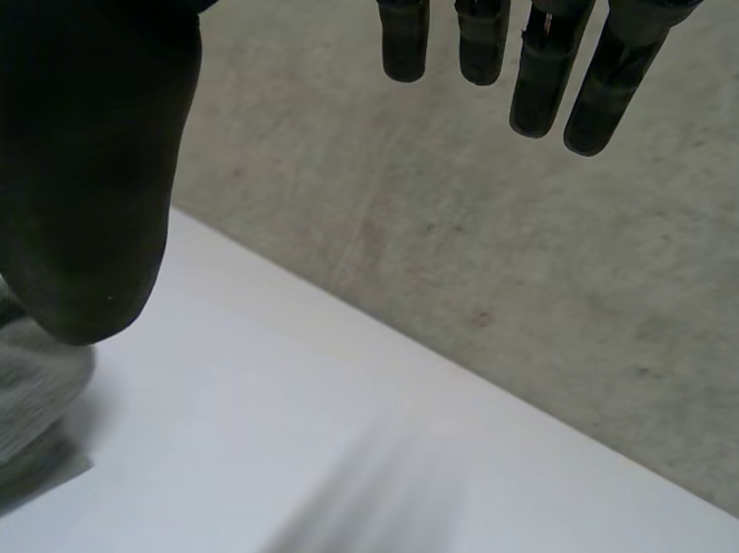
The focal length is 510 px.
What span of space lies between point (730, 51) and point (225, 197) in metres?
0.674

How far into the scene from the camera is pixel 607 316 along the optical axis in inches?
24.18

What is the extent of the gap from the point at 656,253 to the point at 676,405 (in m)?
0.184

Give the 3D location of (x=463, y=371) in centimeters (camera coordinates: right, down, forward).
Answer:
(12.4, 12.6, 67.8)

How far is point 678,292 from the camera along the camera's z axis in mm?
581

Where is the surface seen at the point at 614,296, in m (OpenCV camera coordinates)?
(0.295, 0.024, 0.607)

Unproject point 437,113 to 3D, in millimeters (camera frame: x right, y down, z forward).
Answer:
(87, -210, 650)

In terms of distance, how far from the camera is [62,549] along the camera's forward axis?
29.4cm

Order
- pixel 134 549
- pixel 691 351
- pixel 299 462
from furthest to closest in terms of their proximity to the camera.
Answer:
pixel 691 351, pixel 299 462, pixel 134 549

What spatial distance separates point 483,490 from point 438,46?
515 mm

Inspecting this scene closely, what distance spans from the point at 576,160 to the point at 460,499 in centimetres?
39.9

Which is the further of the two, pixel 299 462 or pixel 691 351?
pixel 691 351

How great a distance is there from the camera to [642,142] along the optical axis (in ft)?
1.863

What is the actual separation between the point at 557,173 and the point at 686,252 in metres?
0.170

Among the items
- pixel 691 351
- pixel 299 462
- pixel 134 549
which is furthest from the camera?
pixel 691 351

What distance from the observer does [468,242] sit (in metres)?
0.663

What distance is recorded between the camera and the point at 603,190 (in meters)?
0.592

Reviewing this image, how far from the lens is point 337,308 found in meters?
0.711

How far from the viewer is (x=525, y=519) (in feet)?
1.526

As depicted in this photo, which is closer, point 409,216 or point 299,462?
point 299,462

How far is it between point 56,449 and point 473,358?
0.485m

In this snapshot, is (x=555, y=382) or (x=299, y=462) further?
(x=555, y=382)

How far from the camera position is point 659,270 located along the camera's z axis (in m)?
0.584
